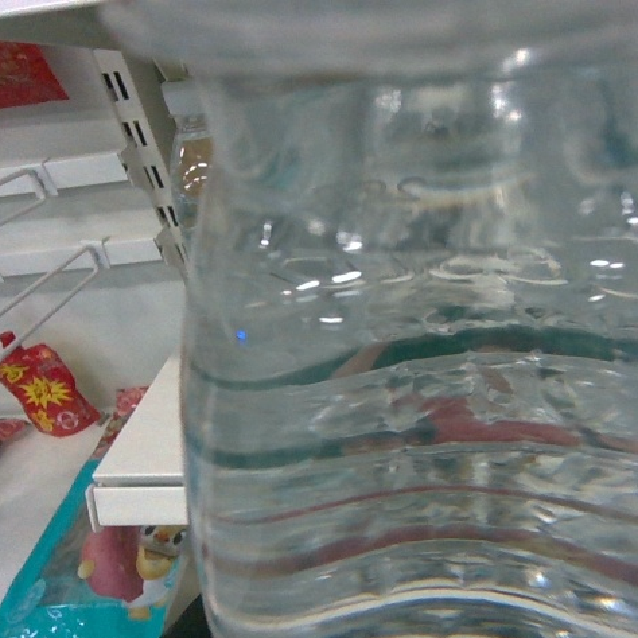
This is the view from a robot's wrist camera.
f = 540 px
How much does the red pouch @ 34,373 measure along its longest side? Around 14.7 centimetres long.
Could you estimate how far the red pouch @ 34,373 is from the camera? Somewhere near 72.2 centimetres.
